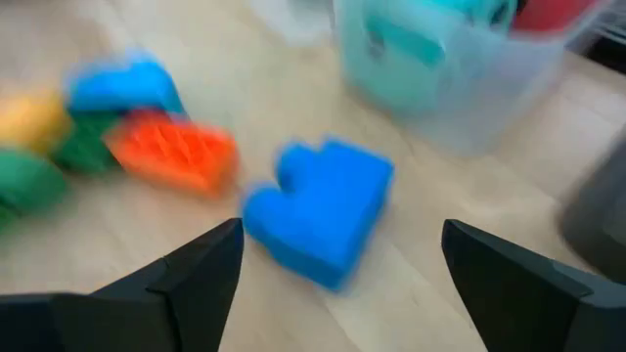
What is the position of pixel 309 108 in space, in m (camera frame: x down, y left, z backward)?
(-0.051, 0.004, -0.231)

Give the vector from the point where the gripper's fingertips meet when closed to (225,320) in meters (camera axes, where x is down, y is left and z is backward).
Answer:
(0.023, 0.037, 0.017)

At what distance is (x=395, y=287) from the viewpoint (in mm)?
149

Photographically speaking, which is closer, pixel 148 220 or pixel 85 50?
pixel 148 220

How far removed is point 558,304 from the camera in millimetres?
62

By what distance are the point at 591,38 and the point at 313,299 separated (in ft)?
1.01

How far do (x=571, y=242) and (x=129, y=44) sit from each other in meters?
0.37

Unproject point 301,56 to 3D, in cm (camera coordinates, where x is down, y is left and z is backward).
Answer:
(-10.6, 1.2, -27.4)

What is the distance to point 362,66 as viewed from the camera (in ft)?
0.69

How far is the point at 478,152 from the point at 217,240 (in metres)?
0.18

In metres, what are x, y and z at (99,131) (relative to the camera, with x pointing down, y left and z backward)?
(-0.028, 0.130, -0.189)

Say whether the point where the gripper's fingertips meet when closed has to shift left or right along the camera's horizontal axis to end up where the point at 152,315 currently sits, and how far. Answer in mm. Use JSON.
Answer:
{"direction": "left", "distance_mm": 40}

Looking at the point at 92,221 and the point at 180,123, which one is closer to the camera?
the point at 92,221

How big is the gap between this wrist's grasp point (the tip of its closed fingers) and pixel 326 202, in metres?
0.04

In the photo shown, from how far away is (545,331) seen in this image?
0.214ft

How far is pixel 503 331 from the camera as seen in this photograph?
0.08m

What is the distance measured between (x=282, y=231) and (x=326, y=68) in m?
0.17

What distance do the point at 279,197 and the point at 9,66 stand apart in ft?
0.98

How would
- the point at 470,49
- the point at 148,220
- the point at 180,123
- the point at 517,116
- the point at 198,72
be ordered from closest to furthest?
the point at 470,49, the point at 148,220, the point at 180,123, the point at 517,116, the point at 198,72

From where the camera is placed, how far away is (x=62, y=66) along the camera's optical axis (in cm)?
27.2

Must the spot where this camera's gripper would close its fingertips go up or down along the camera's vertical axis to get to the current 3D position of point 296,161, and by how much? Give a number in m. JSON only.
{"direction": "up", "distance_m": 0.027}

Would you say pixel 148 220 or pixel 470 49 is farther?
pixel 148 220

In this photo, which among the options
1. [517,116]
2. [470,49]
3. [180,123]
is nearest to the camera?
[470,49]

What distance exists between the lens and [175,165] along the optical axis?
17.2 centimetres

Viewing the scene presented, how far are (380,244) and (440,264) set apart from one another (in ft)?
0.10

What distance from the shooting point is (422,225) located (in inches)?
6.68

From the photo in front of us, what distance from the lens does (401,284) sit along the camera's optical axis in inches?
5.92
